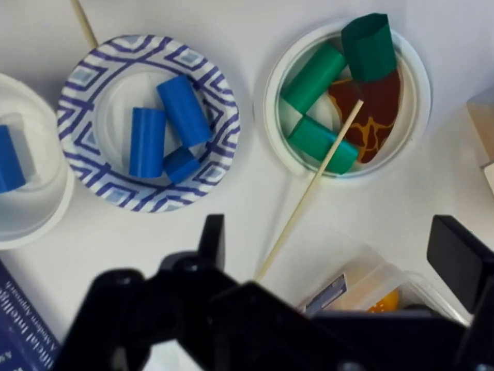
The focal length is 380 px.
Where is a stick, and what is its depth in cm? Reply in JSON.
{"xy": [358, 105], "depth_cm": 32.0}
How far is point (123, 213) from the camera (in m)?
0.40
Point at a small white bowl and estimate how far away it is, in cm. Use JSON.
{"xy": [411, 120], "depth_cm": 35.8}
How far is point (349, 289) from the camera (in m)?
0.34
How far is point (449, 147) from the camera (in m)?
0.38
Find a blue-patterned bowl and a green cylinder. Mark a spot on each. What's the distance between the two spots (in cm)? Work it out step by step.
Blue-patterned bowl: pixel (115, 77), depth ≈ 33.0 cm
Green cylinder: pixel (320, 72), depth ≈ 33.1 cm
Offset in the image plane ≈ 17.8 cm
Depth offset = 33.1 − 33.0 = 0.1 cm
Distance = √(offset in the image plane² + depth offset²) = √(17.8² + 0.1²) = 17.8 cm
